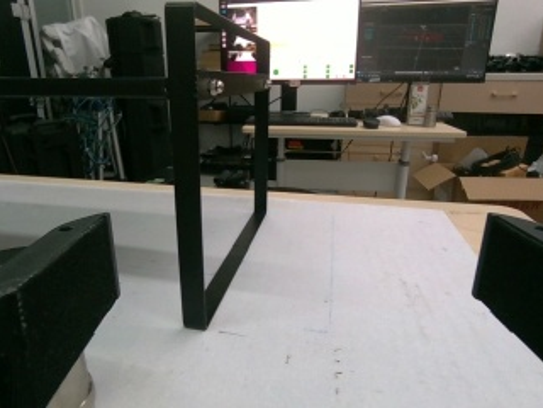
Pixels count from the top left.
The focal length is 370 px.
What depth would a depth sensor at the camera report for the spot at pixel [504, 332]? A rough figure will do. Reply in plain English.
Looks like 9 in.
what depth is the spot at pixel [474, 118] at
A rough figure will do. Reply in plain English.
Close to 90 in.
Answer this for the image: the spot at pixel [280, 145] closer to the camera than the spot at pixel [489, 72]? True or false?
True
Estimate, in the real 3D scene, the distance from the spot at pixel [131, 359] to the spot at pixel [457, 388]. A rough figure will do. Reply in plain English.
Estimated: 7 in.
What is the true 3D distance from the spot at pixel [489, 72] to the spot at pixel [504, 332]? A rough figure will do. Reply in plain English.
My estimate is 105 in.
If I'm looking through this camera, how far away is the spot at pixel [457, 388]? A rough figure will do. Reply in plain English.
The spot at pixel [457, 388] sits about 7 in away.
What distance is the spot at pixel [131, 359] from the camera at? A rough figure will do. Reply in plain English.
The spot at pixel [131, 359] sits about 8 in away.
